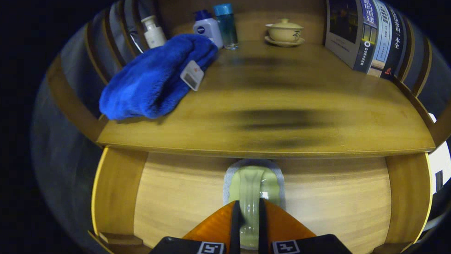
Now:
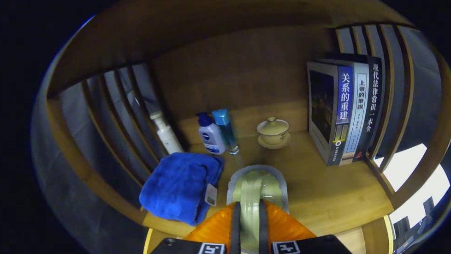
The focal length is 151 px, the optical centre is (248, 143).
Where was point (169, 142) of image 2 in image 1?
[156, 40]
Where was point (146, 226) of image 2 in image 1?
[102, 144]
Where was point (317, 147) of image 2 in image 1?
[337, 54]
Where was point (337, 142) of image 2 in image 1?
[366, 43]
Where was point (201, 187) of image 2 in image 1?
[180, 58]
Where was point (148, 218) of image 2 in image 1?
[106, 129]
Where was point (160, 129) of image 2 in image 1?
[149, 29]
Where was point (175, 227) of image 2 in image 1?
[132, 132]
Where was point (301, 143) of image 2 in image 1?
[316, 51]
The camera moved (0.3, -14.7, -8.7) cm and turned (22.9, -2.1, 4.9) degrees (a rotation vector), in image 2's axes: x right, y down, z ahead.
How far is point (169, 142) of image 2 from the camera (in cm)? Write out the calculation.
Match in image 1: (156, 40)
Lens distortion: too large to triangulate
Estimated depth ≈ 40.2 cm
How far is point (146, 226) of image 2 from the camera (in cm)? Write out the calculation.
Match in image 1: (102, 144)
Lens distortion: too large to triangulate
Estimated depth ≈ 24.4 cm
